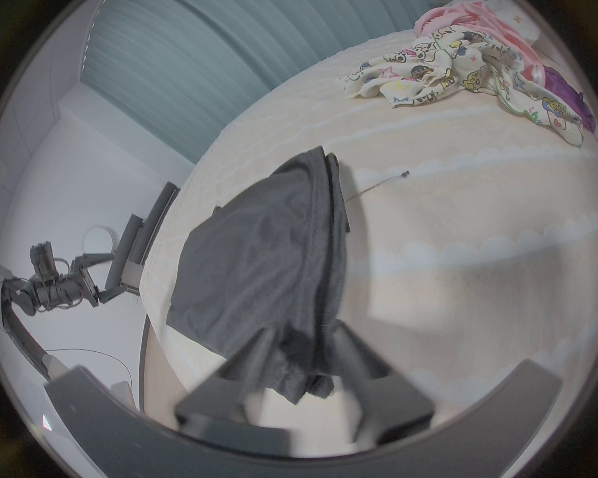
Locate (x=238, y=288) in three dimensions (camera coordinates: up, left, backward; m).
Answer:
(-0.053, 0.065, -0.165)

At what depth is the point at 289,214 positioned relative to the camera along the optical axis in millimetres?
165

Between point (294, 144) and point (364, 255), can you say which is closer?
point (364, 255)

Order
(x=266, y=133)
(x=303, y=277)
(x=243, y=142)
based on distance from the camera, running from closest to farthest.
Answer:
(x=303, y=277), (x=266, y=133), (x=243, y=142)

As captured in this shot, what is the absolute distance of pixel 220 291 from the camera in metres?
0.186

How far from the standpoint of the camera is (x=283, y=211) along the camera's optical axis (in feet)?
0.558

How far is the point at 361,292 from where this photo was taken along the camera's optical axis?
0.099m

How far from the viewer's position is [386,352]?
7.5cm

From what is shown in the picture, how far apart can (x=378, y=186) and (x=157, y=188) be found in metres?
2.712

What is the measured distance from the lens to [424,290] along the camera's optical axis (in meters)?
0.077

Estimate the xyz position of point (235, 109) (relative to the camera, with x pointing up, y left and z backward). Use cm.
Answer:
(133.9, 64.5, -131.9)

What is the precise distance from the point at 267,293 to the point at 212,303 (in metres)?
0.101

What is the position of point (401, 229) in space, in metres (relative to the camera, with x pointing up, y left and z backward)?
(0.007, -0.071, -0.100)

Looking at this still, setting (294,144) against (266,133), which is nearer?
(294,144)

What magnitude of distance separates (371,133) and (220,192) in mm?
329

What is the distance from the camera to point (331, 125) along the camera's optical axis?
0.205 m

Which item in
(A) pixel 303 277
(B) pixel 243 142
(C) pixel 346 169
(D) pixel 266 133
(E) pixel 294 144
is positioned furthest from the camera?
(B) pixel 243 142

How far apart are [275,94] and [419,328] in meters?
0.995

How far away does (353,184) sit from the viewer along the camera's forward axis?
14.0 cm

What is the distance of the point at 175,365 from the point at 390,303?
335 mm

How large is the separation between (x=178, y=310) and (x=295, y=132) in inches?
15.35

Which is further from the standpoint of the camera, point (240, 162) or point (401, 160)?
point (240, 162)

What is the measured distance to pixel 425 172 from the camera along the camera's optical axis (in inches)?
4.06
